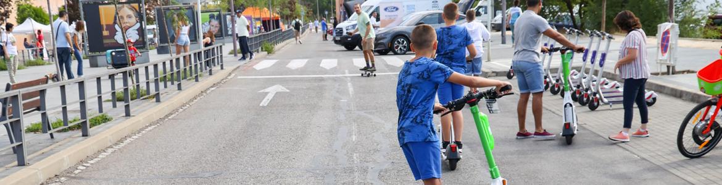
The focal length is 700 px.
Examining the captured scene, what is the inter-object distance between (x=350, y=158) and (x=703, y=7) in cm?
2475

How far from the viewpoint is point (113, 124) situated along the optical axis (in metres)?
9.00

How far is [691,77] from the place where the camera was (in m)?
12.7

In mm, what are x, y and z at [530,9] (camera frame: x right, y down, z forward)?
(1791, -874, 7449)

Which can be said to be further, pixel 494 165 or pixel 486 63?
pixel 486 63

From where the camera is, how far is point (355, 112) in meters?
10.5

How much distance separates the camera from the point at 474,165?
6.54 metres

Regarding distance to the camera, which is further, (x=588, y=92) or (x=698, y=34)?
(x=698, y=34)

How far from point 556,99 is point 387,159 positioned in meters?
5.16

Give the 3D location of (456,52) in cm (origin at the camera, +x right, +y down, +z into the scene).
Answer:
(95, -40, 700)

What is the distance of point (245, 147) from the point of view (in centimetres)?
782

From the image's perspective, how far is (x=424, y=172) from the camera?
4152mm

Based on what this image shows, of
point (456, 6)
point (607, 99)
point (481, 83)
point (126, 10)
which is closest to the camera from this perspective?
point (481, 83)

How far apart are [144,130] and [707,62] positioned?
12.3 m

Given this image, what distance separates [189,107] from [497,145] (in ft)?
19.8

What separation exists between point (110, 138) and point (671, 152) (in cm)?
610

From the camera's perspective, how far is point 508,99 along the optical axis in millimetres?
11633

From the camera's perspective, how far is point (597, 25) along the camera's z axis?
32531mm

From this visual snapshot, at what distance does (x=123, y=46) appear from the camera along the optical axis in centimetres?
2448

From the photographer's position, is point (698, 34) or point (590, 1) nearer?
point (698, 34)

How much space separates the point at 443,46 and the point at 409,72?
2.95 meters

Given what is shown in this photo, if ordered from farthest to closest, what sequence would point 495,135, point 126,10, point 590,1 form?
point 590,1, point 126,10, point 495,135

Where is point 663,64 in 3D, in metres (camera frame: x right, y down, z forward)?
(5.62, -0.53, 13.08)
